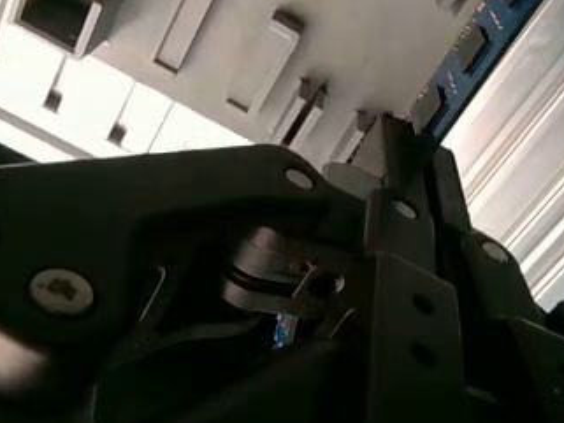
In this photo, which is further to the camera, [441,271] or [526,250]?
[526,250]

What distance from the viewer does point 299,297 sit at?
11.5cm

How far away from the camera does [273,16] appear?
14.03 inches

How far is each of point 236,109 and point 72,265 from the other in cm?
30.7

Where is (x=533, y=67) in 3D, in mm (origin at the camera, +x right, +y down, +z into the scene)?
(136, -78, 366)

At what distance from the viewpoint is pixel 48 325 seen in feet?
0.245

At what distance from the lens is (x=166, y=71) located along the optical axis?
1.241 feet

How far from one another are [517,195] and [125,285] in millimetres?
361

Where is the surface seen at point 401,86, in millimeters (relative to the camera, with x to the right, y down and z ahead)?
(66, -68, 377)

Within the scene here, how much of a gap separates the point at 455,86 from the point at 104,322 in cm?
10.3

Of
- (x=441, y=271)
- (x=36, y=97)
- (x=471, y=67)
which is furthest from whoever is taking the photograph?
(x=36, y=97)

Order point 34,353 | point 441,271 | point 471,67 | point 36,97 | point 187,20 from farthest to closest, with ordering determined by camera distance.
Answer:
point 36,97, point 187,20, point 471,67, point 441,271, point 34,353

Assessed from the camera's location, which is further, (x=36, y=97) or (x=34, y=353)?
(x=36, y=97)

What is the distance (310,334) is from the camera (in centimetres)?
11.2

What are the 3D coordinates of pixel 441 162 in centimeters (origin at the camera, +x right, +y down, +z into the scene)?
(3.6, -1.1, 15.3)

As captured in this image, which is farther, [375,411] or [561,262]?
[561,262]

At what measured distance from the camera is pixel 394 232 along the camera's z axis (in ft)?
0.380

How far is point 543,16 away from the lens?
0.351m

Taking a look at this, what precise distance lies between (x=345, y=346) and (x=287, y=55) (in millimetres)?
290

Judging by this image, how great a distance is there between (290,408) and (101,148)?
1.217 feet

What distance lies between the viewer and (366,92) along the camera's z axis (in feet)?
1.248

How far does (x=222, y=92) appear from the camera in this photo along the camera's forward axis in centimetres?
38.9

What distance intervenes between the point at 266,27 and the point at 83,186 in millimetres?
286
